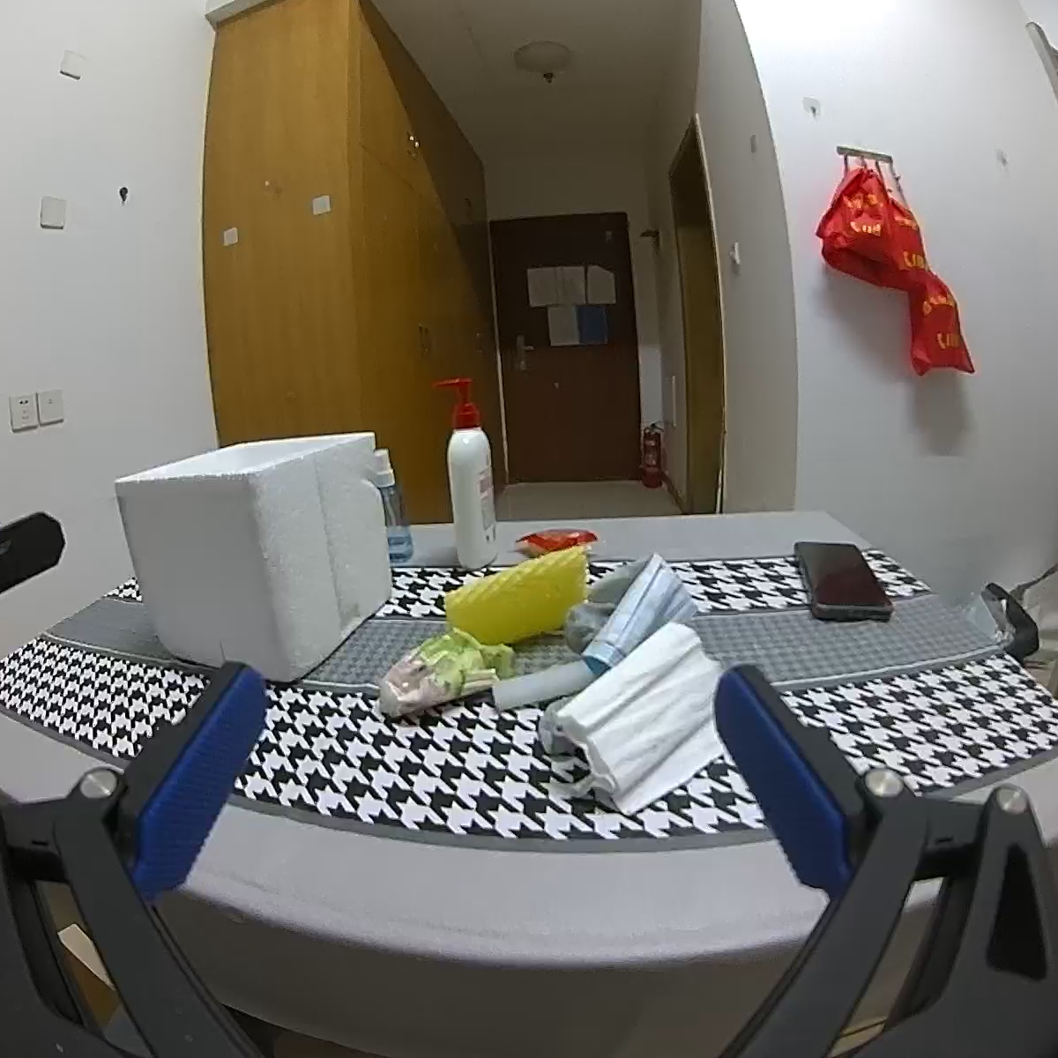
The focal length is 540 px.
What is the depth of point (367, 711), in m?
0.34
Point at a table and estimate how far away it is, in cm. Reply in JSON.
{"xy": [576, 952], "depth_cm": 15.9}
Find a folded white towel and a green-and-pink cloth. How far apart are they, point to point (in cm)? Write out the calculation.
Folded white towel: at (646, 727), depth ≈ 25.8 cm
Green-and-pink cloth: at (445, 671), depth ≈ 33.6 cm
Gap in the image plane ≈ 11.0 cm
Depth gap = 33.6 - 25.8 = 7.8 cm
Straight-line distance = sqrt(gap in the image plane^2 + depth gap^2) = sqrt(11.0^2 + 7.8^2) = 13.5 cm
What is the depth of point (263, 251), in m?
1.52
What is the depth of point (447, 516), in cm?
253.0
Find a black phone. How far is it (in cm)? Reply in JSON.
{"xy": [842, 583], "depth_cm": 41.3}
